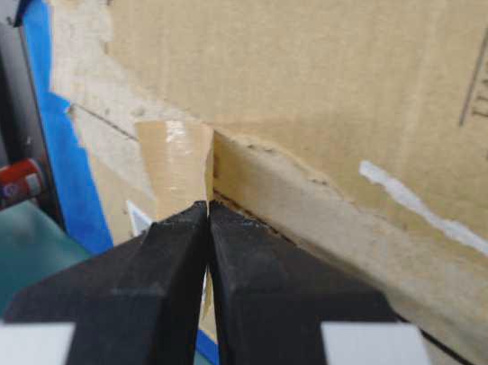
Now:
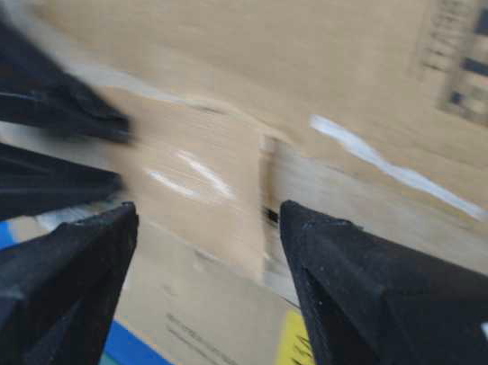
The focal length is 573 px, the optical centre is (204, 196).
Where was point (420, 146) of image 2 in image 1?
[470, 198]
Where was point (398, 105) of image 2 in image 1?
[447, 154]
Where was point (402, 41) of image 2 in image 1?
[450, 87]
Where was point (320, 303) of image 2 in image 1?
on the gripper
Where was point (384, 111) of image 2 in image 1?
[432, 158]
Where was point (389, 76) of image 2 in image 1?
[437, 123]
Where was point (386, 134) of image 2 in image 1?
[435, 183]
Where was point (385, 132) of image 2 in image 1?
[434, 181]
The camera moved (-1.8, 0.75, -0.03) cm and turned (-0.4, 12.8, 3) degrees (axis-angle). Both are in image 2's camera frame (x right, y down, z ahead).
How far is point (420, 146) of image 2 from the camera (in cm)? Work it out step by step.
Match in image 1: (470, 198)
Lens distortion: small
With the camera's turn undone = (470, 198) rotated by (0.4, -12.8, -3) degrees = (327, 184)
Disparity in x = 327 - 420 = -93 px
Pixels from centre = 327 - 204 = 123 px
Depth = (focal length · move right - pixels from centre · move ahead) / disparity = (573 · (-1.8) - 123 · (-0.03)) / (-93) = (-1031.4 - (-3.69)) / (-93) = -1027.71 / (-93) = 11.1 cm
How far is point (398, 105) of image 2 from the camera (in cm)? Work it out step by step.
Match in image 1: (447, 154)
Lens distortion: small
With the camera's turn undone = (447, 154) rotated by (0.4, -12.8, -3) degrees = (305, 144)
Disparity in x = 305 - 398 = -93 px
Pixels from centre = 305 - 204 = 101 px
Depth = (focal length · move right - pixels from centre · move ahead) / disparity = (573 · (-1.8) - 101 · (-0.03)) / (-93) = (-1031.4 - (-3.03)) / (-93) = -1028.37 / (-93) = 11.1 cm
